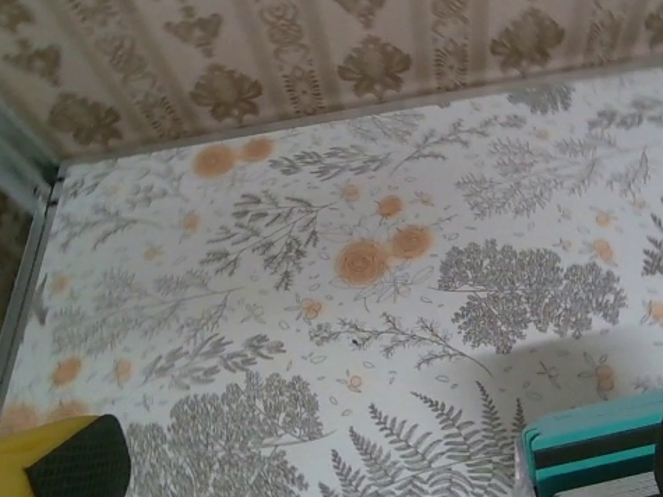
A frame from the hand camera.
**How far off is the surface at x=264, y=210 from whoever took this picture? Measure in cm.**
~47.0 cm

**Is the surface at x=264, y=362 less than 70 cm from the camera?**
yes

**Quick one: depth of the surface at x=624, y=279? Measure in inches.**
~14.6 in

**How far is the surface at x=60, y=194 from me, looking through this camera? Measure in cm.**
~52.9 cm

